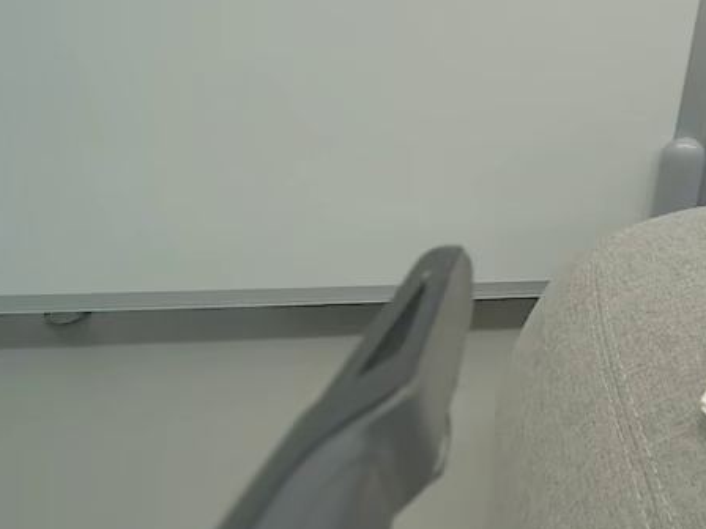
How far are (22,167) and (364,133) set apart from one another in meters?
0.254

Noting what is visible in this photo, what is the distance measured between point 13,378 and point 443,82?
0.467m

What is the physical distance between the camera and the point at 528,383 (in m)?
0.356

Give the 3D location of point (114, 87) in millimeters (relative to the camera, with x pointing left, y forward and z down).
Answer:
(165, 621, -129)

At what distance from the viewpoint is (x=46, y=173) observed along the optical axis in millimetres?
673

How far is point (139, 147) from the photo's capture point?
2.140 feet

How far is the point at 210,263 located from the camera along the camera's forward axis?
71.8cm

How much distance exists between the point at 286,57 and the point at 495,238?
9.11 inches

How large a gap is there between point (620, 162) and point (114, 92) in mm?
389

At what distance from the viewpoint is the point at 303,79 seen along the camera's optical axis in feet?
1.979

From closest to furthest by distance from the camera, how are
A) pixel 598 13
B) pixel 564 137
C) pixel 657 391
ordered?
pixel 657 391 → pixel 598 13 → pixel 564 137

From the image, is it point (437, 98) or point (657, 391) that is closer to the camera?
point (657, 391)

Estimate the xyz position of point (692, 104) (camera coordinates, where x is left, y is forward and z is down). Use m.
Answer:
(-0.272, 0.584, -0.130)

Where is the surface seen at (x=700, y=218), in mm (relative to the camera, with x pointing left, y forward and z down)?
(-169, 358, -22)

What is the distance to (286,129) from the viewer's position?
632mm

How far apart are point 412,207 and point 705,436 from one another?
1.419 feet

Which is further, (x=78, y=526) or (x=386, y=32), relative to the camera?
(x=78, y=526)

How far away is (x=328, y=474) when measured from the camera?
8.0 cm

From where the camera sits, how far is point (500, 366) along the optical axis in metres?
0.738

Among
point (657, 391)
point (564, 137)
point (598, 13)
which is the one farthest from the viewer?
point (564, 137)

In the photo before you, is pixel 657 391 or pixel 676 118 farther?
pixel 676 118

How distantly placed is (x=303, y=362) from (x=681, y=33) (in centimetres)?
45.0

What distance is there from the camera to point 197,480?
681mm
